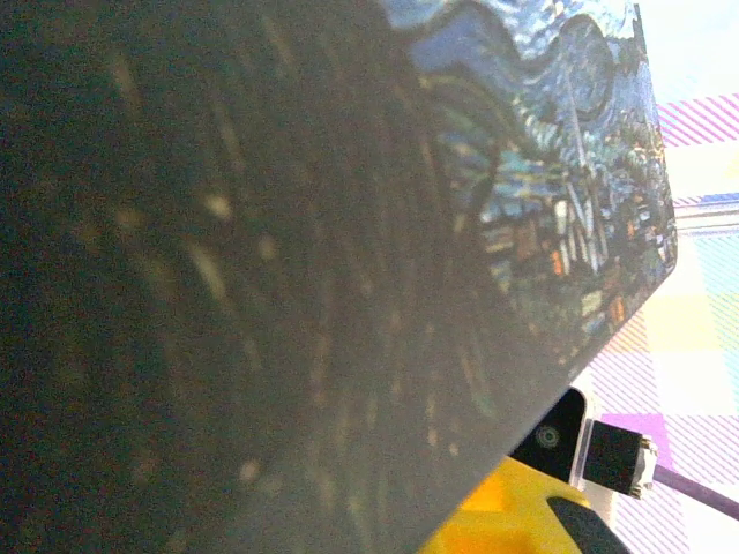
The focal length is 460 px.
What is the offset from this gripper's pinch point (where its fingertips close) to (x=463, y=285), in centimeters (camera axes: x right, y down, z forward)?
(1.2, -3.4, -3.7)

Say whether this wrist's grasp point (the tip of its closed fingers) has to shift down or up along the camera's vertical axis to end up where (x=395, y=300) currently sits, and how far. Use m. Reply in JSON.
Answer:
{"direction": "up", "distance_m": 0.033}

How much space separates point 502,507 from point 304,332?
42 millimetres

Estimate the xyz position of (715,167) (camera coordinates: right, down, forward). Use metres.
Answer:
(0.477, -0.150, 0.606)

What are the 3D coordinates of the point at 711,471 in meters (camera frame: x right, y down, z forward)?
(0.460, 0.255, 0.592)

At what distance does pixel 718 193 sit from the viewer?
0.659m

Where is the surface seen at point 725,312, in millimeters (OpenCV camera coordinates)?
(531, 49, 656)

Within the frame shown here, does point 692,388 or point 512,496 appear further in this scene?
point 692,388

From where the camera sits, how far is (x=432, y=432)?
0.051m

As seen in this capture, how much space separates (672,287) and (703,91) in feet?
1.024

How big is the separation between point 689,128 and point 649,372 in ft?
1.108

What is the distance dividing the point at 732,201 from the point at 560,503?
0.821 m

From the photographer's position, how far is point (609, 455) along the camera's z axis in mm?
166

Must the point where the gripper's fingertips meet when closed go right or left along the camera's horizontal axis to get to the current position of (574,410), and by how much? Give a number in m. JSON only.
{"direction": "right", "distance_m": 0.080}

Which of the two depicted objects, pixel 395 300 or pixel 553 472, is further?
pixel 553 472

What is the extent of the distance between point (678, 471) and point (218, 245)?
2.484ft

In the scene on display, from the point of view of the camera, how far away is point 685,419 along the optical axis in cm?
62.0

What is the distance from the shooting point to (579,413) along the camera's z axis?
17.2 cm

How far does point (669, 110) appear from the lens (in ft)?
1.688

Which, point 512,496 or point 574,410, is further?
point 574,410

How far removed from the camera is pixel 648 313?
0.683 m

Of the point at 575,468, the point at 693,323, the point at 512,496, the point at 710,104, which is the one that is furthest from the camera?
the point at 693,323

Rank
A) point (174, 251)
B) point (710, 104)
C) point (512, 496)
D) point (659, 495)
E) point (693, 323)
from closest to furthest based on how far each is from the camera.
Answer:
point (174, 251)
point (512, 496)
point (710, 104)
point (659, 495)
point (693, 323)

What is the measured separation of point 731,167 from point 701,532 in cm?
47.8

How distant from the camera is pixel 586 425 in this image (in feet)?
0.558

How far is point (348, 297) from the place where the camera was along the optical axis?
1.83 inches

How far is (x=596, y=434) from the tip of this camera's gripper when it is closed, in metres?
0.118
